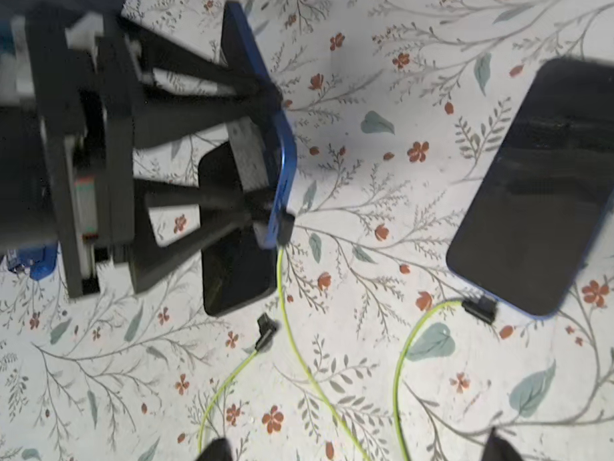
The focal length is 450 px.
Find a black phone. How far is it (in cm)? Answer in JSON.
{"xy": [532, 221], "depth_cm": 26.4}
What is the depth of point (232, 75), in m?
0.212
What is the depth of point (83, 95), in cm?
16.0
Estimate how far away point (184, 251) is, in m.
0.237
